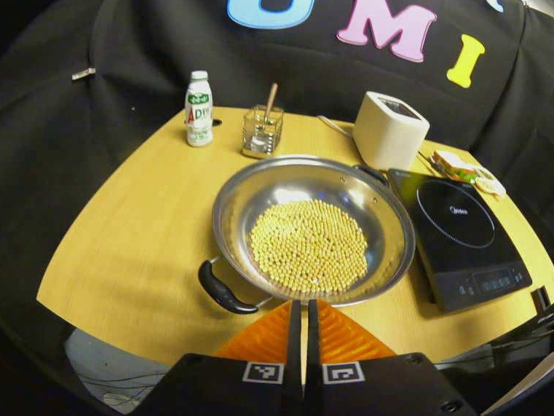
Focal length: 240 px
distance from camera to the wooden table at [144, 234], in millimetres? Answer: About 335 mm
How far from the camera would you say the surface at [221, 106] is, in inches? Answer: About 31.8 in
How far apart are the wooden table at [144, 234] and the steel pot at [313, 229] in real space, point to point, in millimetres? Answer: About 269 mm
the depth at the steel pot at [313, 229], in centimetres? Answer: About 34.6 cm
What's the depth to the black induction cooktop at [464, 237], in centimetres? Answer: About 31.2 cm
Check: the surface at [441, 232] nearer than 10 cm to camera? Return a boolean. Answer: False
